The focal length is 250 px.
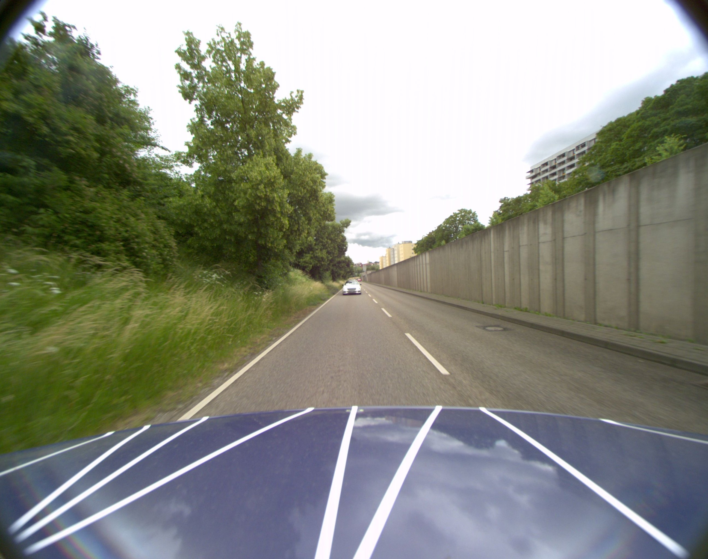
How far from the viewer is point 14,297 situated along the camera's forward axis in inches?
134

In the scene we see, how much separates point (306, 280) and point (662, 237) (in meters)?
20.8

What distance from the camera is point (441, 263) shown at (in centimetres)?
1646

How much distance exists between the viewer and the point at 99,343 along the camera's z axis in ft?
10.7

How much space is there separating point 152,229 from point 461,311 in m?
11.8

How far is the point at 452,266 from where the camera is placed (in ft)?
48.2

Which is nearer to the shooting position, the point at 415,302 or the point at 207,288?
the point at 207,288

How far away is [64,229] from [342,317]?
838 centimetres

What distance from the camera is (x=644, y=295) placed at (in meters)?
5.02

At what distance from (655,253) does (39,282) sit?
10.8 meters

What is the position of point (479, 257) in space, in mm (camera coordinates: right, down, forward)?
(5699, -1134, 11413)

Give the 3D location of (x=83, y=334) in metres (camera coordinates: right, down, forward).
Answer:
(-3.65, 0.70, 3.33)

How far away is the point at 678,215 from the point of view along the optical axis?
4.39m

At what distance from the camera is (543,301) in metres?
7.68

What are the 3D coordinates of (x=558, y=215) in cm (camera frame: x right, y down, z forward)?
(565, -186, 690)

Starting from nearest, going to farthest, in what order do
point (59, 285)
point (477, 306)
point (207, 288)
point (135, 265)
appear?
1. point (59, 285)
2. point (135, 265)
3. point (207, 288)
4. point (477, 306)

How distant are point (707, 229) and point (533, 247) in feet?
13.0

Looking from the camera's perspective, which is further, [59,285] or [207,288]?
[207,288]

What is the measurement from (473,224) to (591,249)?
74.8 metres

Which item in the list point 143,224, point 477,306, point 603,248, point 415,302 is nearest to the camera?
point 603,248

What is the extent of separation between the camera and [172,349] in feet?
14.1

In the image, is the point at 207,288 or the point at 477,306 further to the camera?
the point at 477,306

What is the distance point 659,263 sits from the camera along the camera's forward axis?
4.72 m
